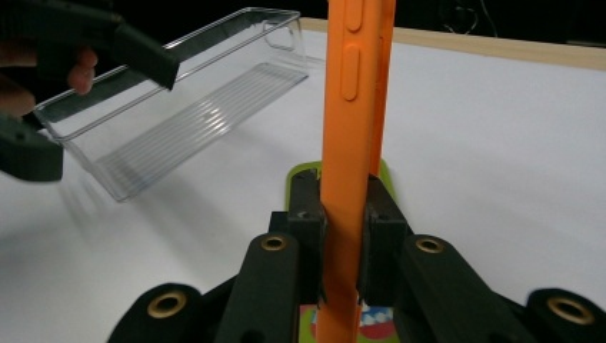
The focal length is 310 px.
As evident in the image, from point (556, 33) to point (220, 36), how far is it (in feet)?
4.413

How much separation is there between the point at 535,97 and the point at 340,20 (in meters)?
0.279

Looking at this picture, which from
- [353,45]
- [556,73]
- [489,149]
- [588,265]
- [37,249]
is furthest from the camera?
[556,73]

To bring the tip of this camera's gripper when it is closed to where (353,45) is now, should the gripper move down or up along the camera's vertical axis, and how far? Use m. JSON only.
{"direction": "up", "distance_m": 0.034}

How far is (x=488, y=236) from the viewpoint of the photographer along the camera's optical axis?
0.603 feet

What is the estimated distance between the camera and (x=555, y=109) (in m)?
0.251

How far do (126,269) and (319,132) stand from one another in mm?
192

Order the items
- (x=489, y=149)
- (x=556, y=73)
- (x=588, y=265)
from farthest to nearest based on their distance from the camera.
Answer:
(x=556, y=73) → (x=489, y=149) → (x=588, y=265)

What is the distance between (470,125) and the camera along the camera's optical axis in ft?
0.847

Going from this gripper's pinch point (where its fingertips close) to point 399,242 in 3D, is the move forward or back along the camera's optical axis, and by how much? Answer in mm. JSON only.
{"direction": "back", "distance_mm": 39}

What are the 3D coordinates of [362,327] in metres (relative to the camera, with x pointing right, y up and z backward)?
(0.029, -0.077, -0.152)

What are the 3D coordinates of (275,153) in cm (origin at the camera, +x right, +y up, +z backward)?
(-2.5, 1.6, -28.4)

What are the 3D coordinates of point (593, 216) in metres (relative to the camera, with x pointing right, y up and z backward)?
(0.169, -0.026, -0.180)

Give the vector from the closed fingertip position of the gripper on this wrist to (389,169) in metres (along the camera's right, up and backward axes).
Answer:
(0.058, 0.008, -0.128)

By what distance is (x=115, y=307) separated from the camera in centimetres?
20.1

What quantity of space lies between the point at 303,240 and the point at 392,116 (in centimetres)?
24.0

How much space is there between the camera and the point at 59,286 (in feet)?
0.733

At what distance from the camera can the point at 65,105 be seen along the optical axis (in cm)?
27.3

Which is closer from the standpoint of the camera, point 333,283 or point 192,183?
point 333,283

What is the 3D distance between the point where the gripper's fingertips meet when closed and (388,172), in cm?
13.3

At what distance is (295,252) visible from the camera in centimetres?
6.5

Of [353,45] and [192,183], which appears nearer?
[353,45]

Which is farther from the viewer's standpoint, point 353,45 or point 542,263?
point 542,263

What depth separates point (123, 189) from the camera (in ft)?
0.934

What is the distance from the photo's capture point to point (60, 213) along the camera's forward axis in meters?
0.284

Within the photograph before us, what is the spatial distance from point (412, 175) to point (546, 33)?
139.2cm

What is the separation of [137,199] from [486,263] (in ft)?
0.890
